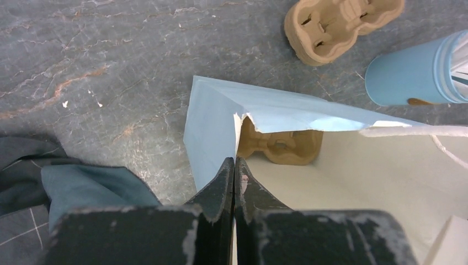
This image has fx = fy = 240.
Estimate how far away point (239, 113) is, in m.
0.14
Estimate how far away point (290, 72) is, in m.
0.44
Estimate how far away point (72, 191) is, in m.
0.31
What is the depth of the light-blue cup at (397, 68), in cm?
42.6
